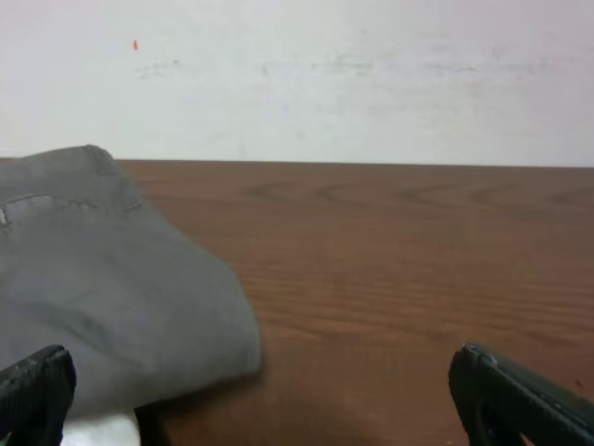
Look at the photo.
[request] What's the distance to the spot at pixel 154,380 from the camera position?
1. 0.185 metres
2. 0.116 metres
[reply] 1
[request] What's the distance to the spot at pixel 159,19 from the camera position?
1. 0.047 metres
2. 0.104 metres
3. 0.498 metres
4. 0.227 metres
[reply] 3
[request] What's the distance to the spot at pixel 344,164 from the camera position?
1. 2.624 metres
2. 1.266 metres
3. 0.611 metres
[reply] 3
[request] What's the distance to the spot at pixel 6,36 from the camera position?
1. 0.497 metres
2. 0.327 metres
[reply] 1
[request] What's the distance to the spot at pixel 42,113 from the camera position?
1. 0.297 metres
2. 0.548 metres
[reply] 2
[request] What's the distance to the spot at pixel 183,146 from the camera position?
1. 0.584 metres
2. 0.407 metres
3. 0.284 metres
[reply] 1
